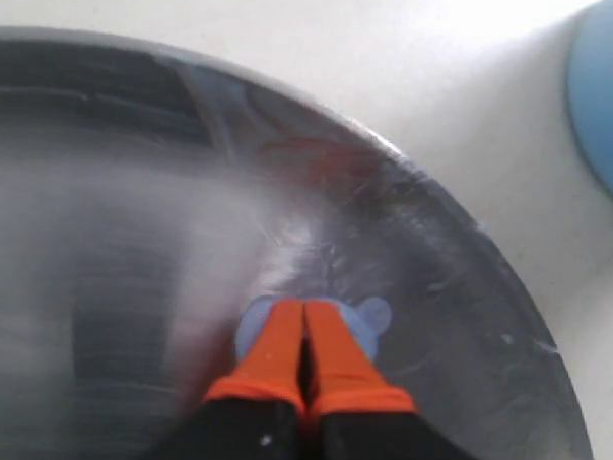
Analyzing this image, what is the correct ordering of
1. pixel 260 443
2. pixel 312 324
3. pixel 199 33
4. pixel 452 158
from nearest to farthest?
pixel 260 443, pixel 312 324, pixel 199 33, pixel 452 158

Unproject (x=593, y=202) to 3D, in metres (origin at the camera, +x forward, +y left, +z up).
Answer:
(0.161, -0.091, 0.009)

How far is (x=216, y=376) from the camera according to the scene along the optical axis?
0.12 m

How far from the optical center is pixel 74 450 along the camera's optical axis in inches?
4.40

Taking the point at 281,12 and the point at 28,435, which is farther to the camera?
the point at 281,12

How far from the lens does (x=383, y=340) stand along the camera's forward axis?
5.23 inches

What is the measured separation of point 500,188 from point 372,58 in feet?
0.18

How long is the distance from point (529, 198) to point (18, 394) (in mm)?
143

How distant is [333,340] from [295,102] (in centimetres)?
5.5

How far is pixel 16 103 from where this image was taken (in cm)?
10.5

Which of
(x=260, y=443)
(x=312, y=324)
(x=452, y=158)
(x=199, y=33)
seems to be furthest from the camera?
(x=452, y=158)

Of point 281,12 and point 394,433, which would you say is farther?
point 281,12

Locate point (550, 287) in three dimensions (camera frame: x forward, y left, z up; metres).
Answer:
(0.154, -0.074, -0.017)

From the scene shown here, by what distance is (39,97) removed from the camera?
10.6 cm

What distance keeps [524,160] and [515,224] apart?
0.02 m

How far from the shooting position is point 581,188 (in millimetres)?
159

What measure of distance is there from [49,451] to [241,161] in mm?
76

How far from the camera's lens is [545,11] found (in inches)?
6.24

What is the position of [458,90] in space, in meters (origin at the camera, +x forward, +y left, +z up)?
(0.146, -0.044, 0.041)

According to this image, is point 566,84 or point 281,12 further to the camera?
point 566,84

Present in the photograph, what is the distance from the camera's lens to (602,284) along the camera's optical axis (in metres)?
0.16

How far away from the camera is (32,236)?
0.11m
